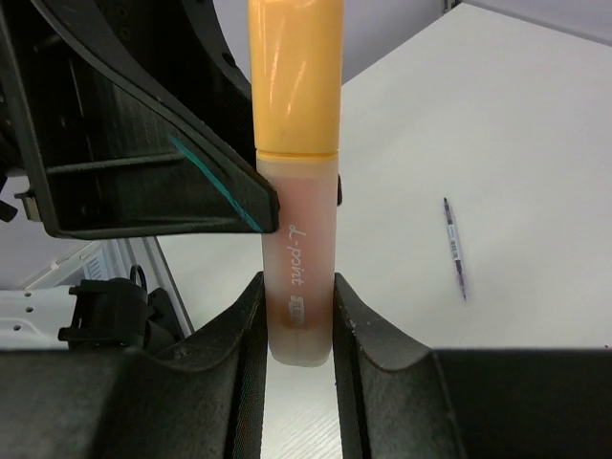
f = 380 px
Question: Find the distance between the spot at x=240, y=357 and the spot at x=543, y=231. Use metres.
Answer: about 0.437 meters

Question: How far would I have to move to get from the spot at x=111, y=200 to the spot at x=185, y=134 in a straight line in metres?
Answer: about 0.044 meters

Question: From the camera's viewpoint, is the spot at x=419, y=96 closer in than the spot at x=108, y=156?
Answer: no

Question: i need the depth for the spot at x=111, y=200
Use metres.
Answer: about 0.129 meters

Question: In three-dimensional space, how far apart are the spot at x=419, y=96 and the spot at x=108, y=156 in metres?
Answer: about 0.563 meters

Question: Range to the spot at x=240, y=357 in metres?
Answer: about 0.076 meters

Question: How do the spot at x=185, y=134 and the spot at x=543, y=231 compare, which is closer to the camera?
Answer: the spot at x=185, y=134

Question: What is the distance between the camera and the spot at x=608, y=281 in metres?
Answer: about 0.364 meters

